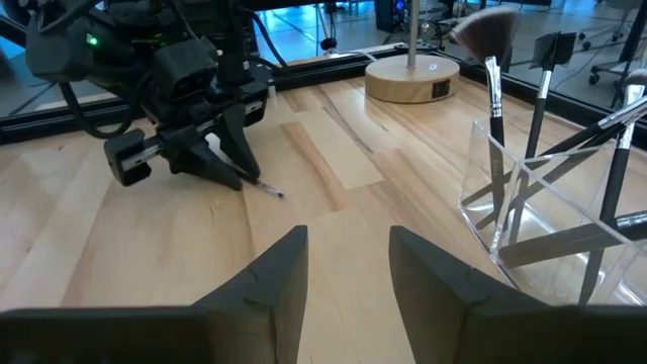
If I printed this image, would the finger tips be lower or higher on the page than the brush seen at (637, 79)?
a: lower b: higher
a: lower
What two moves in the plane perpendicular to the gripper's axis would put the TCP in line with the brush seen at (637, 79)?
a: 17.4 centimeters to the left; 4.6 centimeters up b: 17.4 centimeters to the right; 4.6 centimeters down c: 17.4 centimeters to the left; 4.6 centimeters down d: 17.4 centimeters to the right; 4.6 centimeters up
d: 17.4 centimeters to the right; 4.6 centimeters up
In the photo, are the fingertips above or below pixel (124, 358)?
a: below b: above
b: above
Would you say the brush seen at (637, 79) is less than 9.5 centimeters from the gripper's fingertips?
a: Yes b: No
b: No
